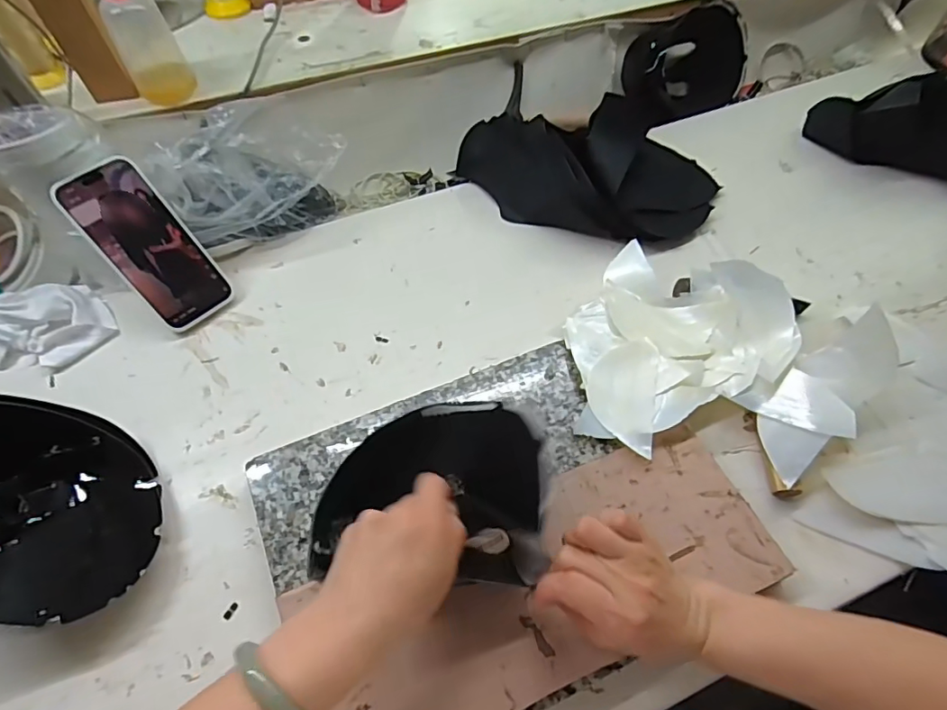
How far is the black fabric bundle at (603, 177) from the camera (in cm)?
64.0
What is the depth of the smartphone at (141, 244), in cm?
52.7
